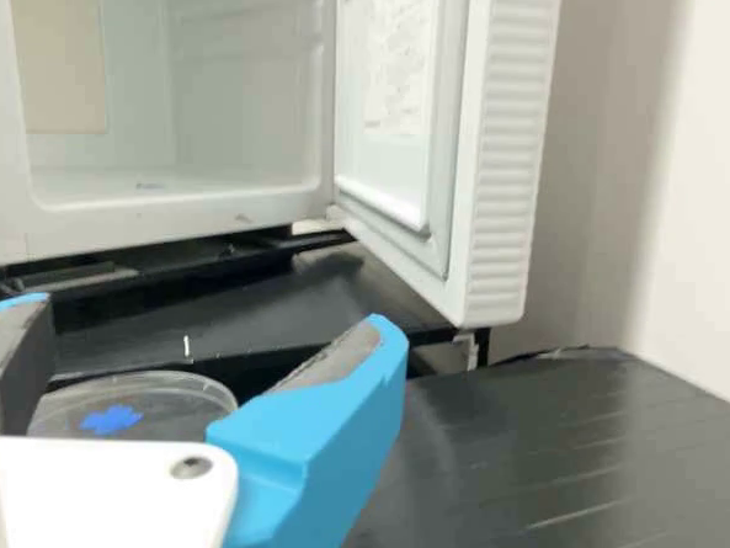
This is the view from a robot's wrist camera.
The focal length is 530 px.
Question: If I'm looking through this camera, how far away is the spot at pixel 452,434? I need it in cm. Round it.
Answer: Somewhere near 23 centimetres.

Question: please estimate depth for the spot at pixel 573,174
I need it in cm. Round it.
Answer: Around 36 centimetres.

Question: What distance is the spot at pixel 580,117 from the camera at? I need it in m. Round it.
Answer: Close to 0.35 metres.

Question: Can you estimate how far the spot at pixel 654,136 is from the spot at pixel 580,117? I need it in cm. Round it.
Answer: Around 6 centimetres, point to point.

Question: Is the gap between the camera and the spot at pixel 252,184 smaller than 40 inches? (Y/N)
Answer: Y

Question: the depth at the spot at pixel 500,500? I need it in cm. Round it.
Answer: 19 centimetres.

